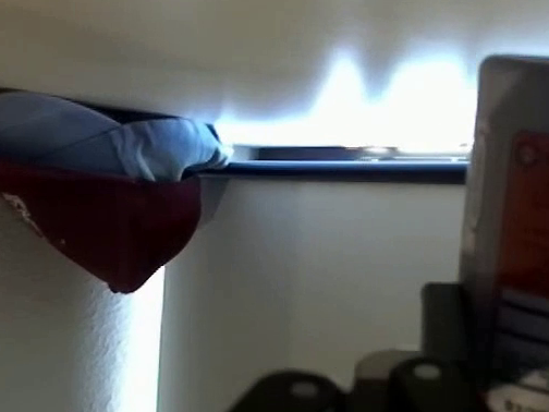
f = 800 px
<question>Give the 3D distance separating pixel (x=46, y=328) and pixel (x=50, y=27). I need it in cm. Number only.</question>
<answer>52.1</answer>
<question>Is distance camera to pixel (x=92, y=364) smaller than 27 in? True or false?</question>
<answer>False</answer>
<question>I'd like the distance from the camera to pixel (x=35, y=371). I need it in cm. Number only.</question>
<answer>89.5</answer>
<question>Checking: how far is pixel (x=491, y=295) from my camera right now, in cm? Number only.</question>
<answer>14.7</answer>
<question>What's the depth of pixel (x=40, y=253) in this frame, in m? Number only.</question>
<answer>0.886</answer>
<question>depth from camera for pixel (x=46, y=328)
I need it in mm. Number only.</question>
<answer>899</answer>
